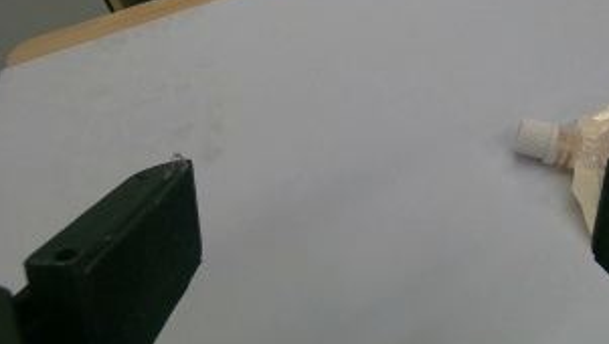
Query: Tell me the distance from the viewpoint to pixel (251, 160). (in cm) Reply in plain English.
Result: Estimated at 24.2cm.
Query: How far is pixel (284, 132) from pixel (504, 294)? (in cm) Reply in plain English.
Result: Just about 14.2cm.
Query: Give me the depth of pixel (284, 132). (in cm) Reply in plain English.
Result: It's 25.2cm away.
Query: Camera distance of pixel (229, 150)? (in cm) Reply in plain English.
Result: About 25.0cm from the camera.
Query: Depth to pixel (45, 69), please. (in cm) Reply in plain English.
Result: 34.2cm or so.
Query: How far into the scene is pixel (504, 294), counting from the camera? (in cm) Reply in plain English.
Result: I'd estimate 16.7cm.
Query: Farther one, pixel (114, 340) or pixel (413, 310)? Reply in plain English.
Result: Pixel (413, 310) lies farther out.
